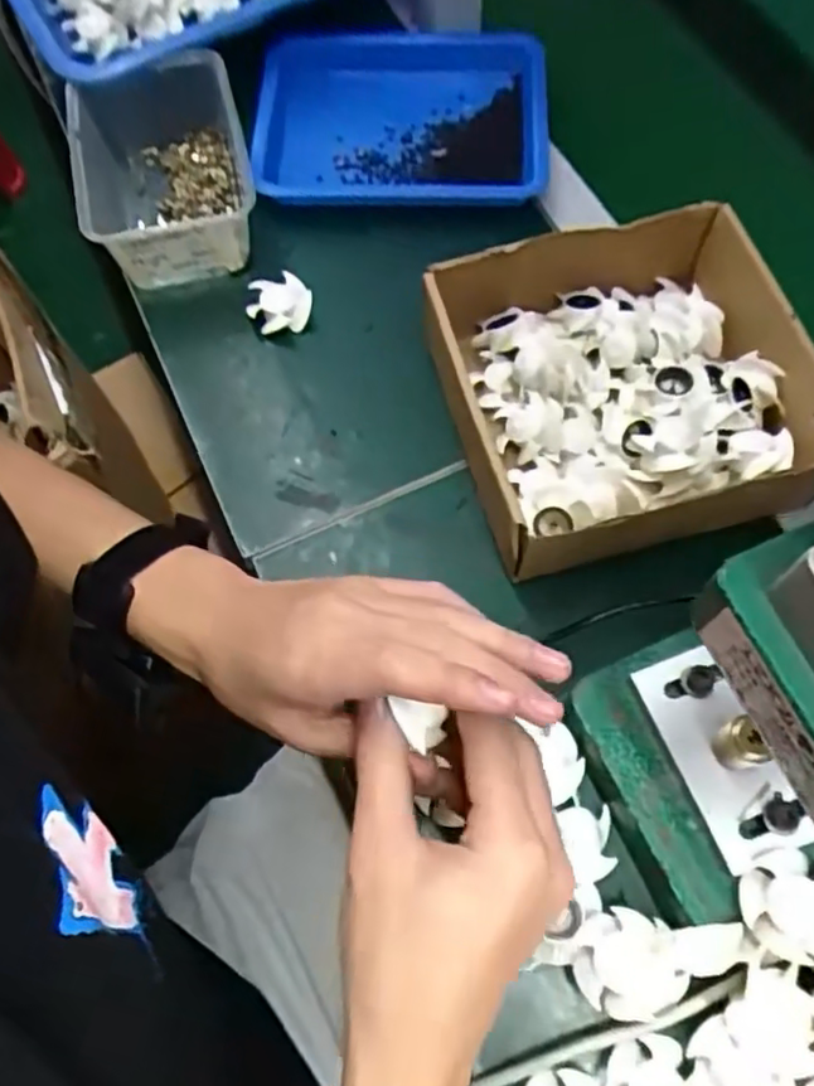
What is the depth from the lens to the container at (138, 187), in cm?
57.2
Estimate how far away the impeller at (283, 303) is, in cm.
55.0
